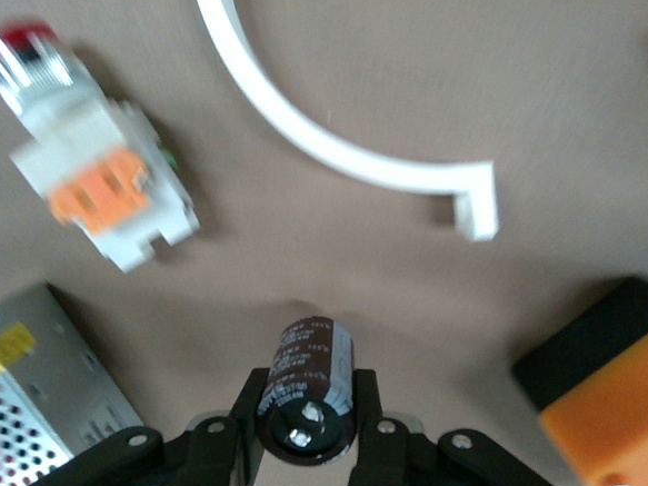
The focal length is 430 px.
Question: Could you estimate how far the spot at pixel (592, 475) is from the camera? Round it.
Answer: The camera is 13 cm from the spot at pixel (592, 475).

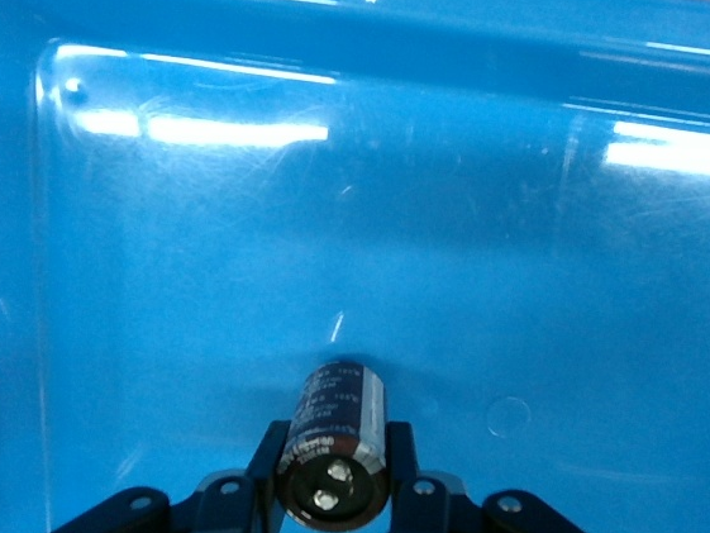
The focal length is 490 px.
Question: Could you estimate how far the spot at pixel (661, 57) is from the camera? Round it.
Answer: The camera is 13 cm from the spot at pixel (661, 57).

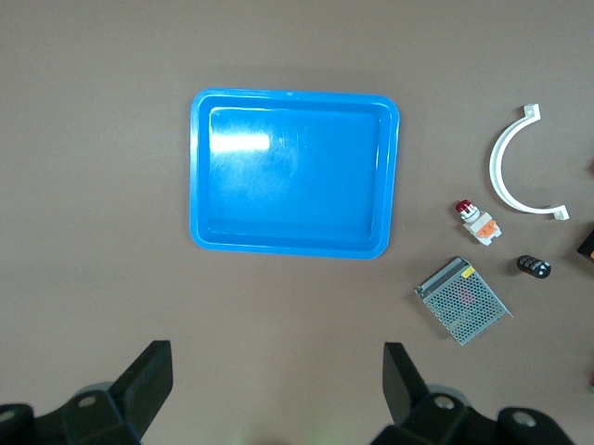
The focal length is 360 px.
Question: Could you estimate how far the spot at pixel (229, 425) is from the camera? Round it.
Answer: The camera is 69 cm from the spot at pixel (229, 425).

